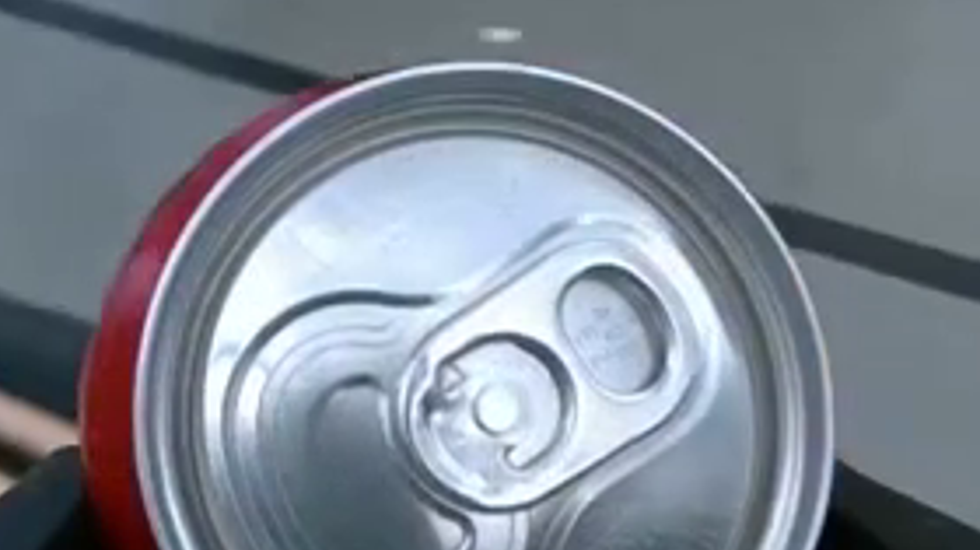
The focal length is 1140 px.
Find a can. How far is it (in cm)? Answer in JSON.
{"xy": [460, 436], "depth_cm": 8.9}
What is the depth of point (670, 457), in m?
0.090
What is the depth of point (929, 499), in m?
1.324
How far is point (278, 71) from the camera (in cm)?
190.2
